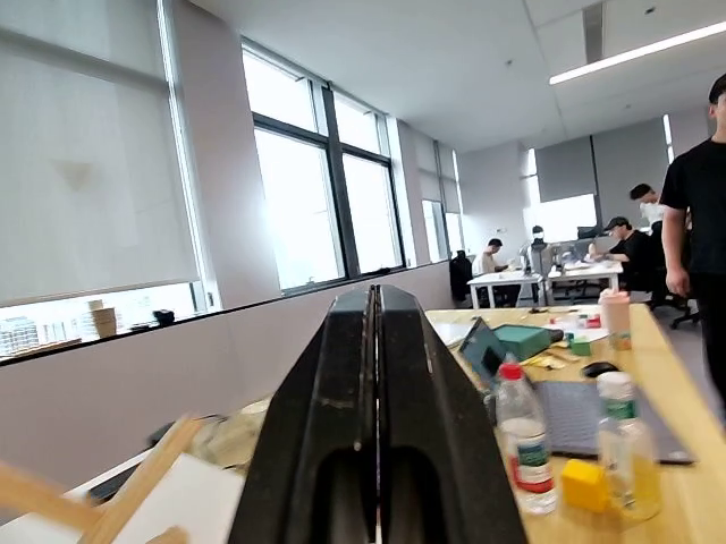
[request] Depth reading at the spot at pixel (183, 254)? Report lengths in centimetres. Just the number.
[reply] 203.5
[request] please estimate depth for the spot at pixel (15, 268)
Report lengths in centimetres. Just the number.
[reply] 142.3
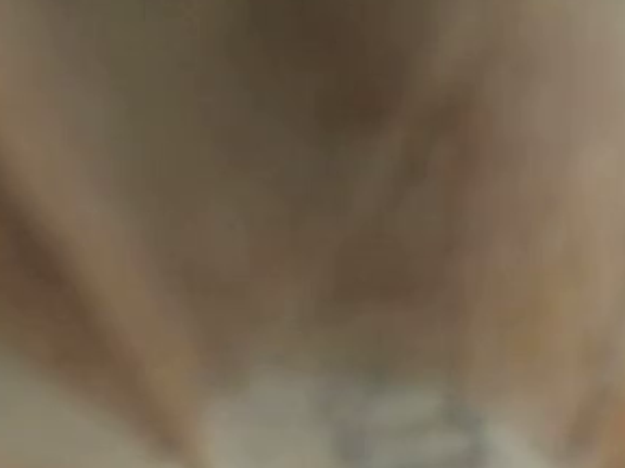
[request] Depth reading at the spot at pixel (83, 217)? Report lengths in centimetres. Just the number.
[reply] 4.1
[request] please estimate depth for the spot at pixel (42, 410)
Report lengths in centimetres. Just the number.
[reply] 4.8
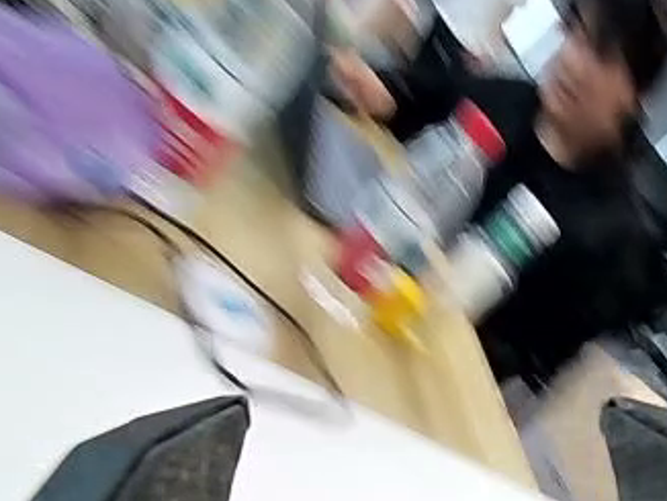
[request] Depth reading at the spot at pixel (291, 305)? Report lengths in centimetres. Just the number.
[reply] 58.2
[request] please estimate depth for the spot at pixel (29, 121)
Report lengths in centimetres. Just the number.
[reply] 41.1
